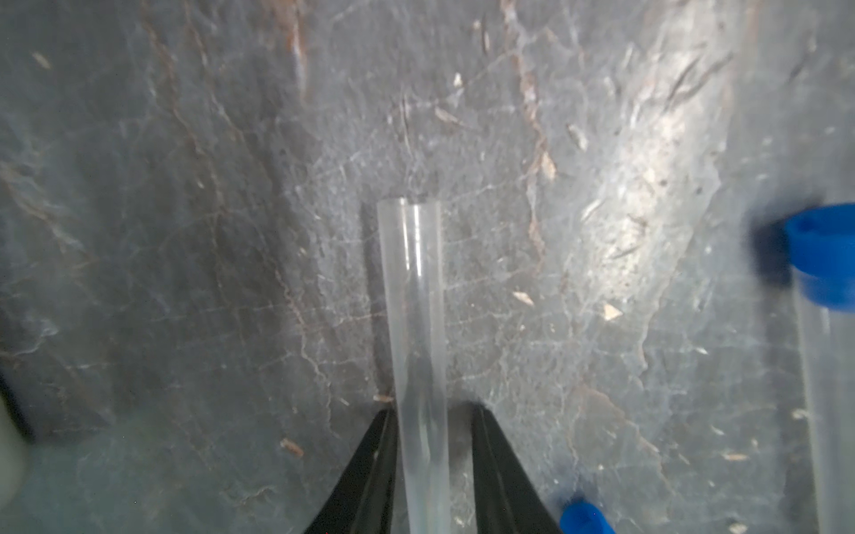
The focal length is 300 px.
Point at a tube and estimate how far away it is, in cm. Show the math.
Position in the image: (417, 381)
Endpoints: (392, 367), (445, 365)
Apparent span = sqrt((445 - 392)^2 + (367 - 365)^2) = 53 px
Actual span ≈ 1.6 cm
Distance from the camera = focal length * actual span / apparent span = 300 * 1.6 / 53 = 9.1 cm
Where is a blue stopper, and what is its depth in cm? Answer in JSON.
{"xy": [586, 516], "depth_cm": 9.9}
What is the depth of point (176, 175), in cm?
8.0
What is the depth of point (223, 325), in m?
0.091
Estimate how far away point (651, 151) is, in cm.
7.2
